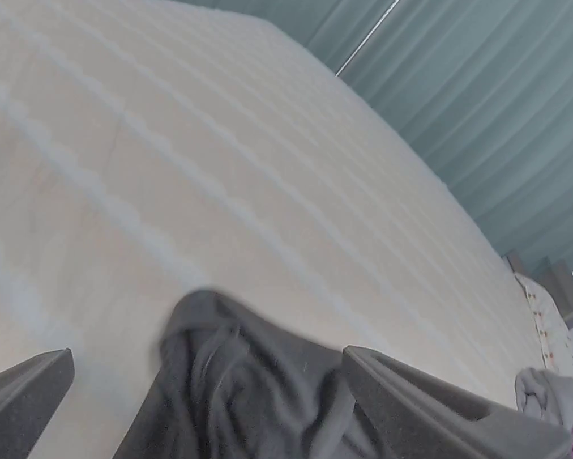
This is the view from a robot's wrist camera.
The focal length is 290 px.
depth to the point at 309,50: 126.1 centimetres
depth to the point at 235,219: 21.7 centimetres
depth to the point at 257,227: 22.8 centimetres
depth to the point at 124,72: 23.1 centimetres
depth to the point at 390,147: 78.5 centimetres
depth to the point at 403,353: 27.1 centimetres
